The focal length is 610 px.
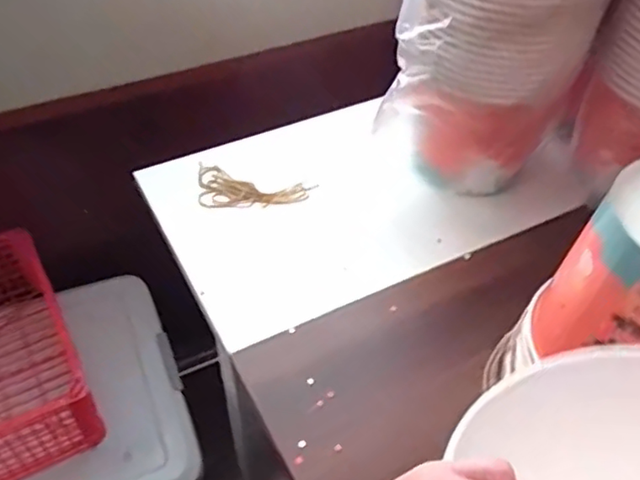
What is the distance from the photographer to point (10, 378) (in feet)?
3.111

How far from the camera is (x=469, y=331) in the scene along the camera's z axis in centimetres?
54.3

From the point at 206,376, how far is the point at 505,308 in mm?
872

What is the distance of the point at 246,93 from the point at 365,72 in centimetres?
21.3

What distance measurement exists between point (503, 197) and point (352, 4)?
2.165 feet

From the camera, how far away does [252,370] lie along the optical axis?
51.8 centimetres

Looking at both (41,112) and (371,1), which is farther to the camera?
(371,1)

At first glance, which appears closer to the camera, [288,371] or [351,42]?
[288,371]

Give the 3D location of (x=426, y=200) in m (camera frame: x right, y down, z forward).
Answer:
(0.113, -0.042, 0.650)

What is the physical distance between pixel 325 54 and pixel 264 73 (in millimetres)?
112

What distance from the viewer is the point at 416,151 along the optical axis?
63.5 centimetres

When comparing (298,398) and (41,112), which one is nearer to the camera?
(298,398)

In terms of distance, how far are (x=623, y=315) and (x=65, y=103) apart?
2.389 feet

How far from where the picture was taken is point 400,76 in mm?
617

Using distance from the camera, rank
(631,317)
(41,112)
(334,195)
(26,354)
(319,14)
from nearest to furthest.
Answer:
(631,317) < (334,195) < (41,112) < (26,354) < (319,14)

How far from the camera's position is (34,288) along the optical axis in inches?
39.95

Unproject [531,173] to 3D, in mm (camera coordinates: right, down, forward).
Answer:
(243, -77, 704)

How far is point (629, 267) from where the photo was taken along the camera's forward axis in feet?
1.186

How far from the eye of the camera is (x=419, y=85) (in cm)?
58.2

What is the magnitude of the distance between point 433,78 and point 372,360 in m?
0.266

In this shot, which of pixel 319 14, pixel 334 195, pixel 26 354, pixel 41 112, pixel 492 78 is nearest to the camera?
pixel 492 78

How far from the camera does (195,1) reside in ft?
3.330

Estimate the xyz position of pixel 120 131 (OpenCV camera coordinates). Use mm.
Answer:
(-304, -164, 919)
